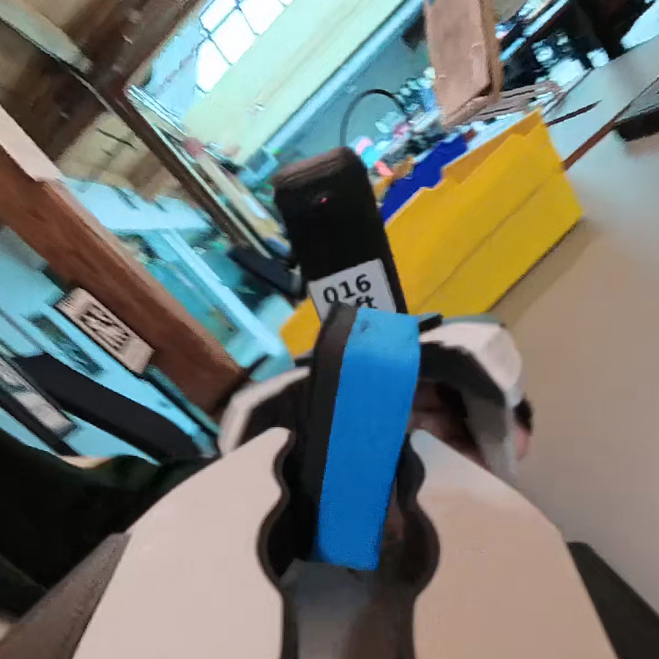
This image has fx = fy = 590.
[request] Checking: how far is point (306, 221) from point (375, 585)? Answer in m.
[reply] 0.198 metres
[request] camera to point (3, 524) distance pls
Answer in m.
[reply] 0.350 metres
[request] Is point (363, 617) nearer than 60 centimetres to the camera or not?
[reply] yep
